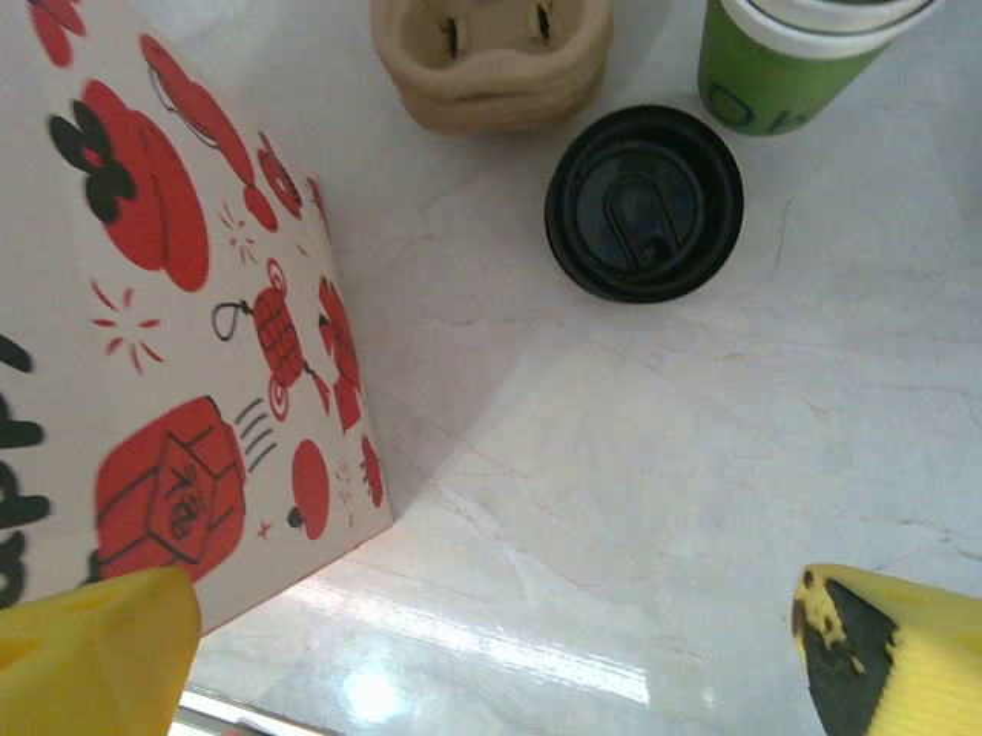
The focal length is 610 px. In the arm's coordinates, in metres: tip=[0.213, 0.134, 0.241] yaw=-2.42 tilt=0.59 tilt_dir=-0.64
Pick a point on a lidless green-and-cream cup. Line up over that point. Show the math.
Lidless green-and-cream cup: pixel (790, 52)
Going straight down, the gripper lands at: (553, 488)
Gap right in the image ≈ 0.096 m
Gap up in the image ≈ 0.166 m
Image right, in the arm's axes = (cos(yaw), sin(yaw)) = (cos(-2.42), sin(-2.42)) = (-0.751, -0.661)
Image up, in the arm's axes = (-sin(yaw), cos(yaw)) = (0.661, -0.751)
Move = gap right × image right + gap up × image up = 0.096 × (-0.751, -0.661) + 0.166 × (0.661, -0.751) = (0.038, -0.188) m
Goal = tip + move = (0.213, 0.134) + (0.038, -0.188) = (0.251, -0.054) m
Distance to move = √(0.038² + (-0.188)²) = 0.192 m
Lined up to begin with (within 0.02 m)? 0.192 ≥ 0.02, so no
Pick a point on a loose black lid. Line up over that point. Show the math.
Loose black lid: pixel (643, 203)
Going straight down, the gripper lands at: (553, 488)
Gap right in the image ≈ 0.049 m
Gap up in the image ≈ 0.141 m
Image right, in the arm's axes = (cos(yaw), sin(yaw)) = (cos(-2.42), sin(-2.42)) = (-0.751, -0.661)
Image up, in the arm's axes = (-sin(yaw), cos(yaw)) = (0.661, -0.751)
Move = gap right × image right + gap up × image up = 0.049 × (-0.751, -0.661) + 0.141 × (0.661, -0.751) = (0.056, -0.138) m
Goal = tip + move = (0.213, 0.134) + (0.056, -0.138) = (0.269, -0.004) m
Distance to move = √(0.056² + (-0.138)²) = 0.149 m
Lined up to begin with (within 0.02 m)? 0.149 ≥ 0.02, so no
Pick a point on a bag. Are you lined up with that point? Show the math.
Bag: pixel (171, 307)
Going straight down, the gripper lands at: (553, 488)
Gap right in the image ≈ -0.090 m
Gap up in the image ≈ 0.060 m
Image right, in the arm's axes = (cos(yaw), sin(yaw)) = (cos(-2.42), sin(-2.42)) = (-0.751, -0.661)
Image up, in the arm's axes = (-sin(yaw), cos(yaw)) = (0.661, -0.751)
Move = gap right × image right + gap up × image up = -0.090 × (-0.751, -0.661) + 0.060 × (0.661, -0.751) = (0.107, 0.014) m
Goal = tip + move = (0.213, 0.134) + (0.107, 0.014) = (0.320, 0.148) m
Distance to move = √(0.107² + 0.014²) = 0.108 m
Lined up (within 0.02 m)? 0.108 ≥ 0.02, so no
